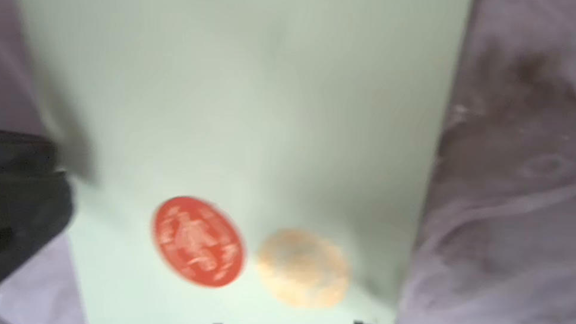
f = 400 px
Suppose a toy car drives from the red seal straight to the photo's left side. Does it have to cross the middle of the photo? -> no
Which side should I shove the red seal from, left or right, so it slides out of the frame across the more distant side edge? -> left
